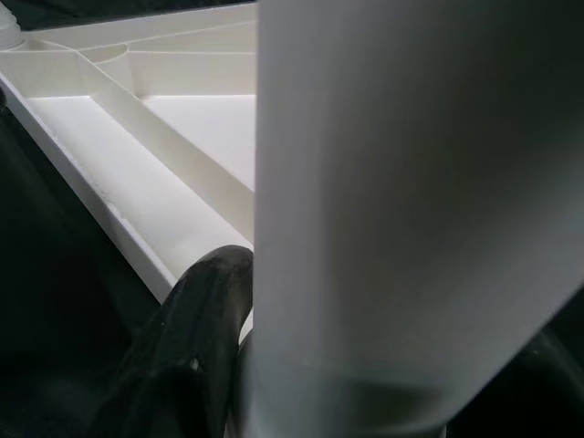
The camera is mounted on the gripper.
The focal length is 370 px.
(1) Please verify whether the lens is less than 2cm from the spot at (475,22). (yes/no)
Solution: no
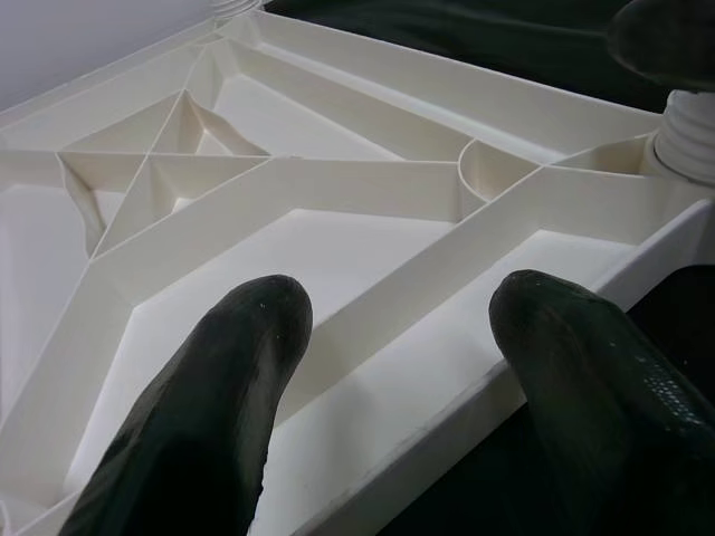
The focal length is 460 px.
(2) Please verify whether the lens is less than 50cm from the spot at (174,264). (yes/no)
Solution: yes
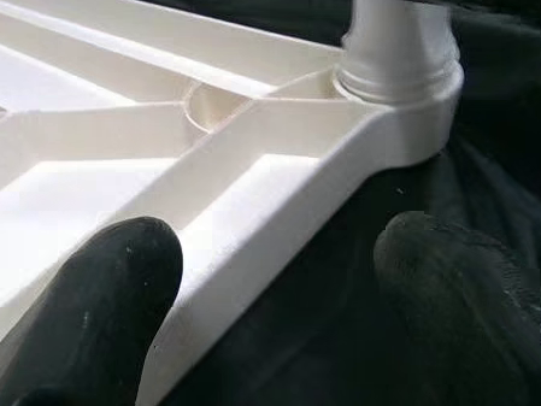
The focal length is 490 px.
(3) Please verify whether the lens is less than 30cm from the spot at (372,205). (yes/no)
Solution: yes
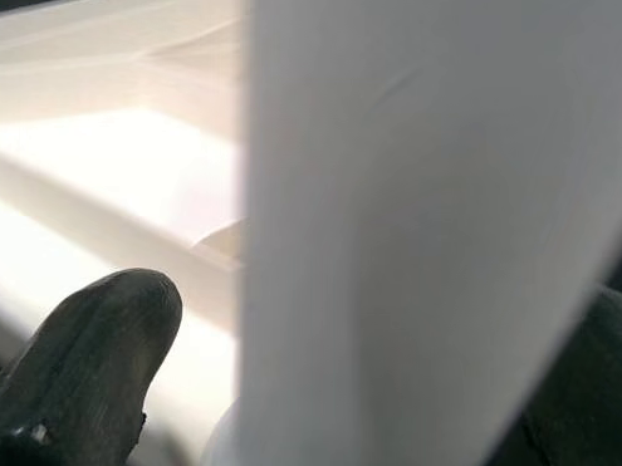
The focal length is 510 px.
(4) Please verify whether the lens is less than 5cm from the spot at (549,464). (yes/no)
Solution: no
